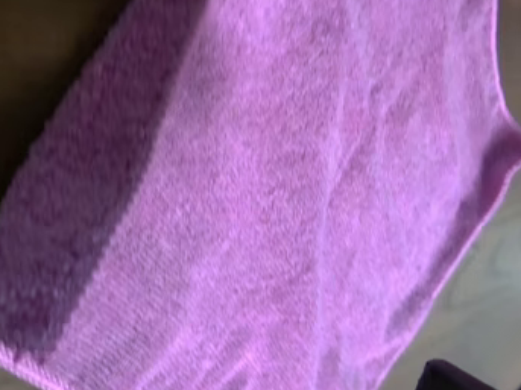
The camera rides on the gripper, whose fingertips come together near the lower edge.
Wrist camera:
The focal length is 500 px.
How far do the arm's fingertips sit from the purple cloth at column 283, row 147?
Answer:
I'd put it at 12.3 centimetres.
